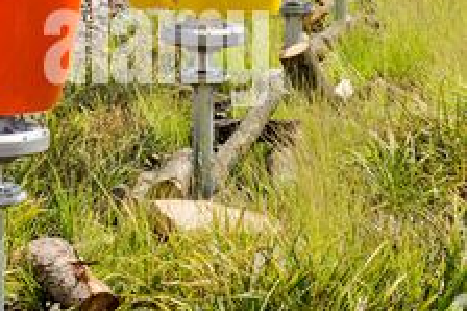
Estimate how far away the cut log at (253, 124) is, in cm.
493.0
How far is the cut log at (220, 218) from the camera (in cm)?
389.1
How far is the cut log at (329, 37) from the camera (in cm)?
653.1
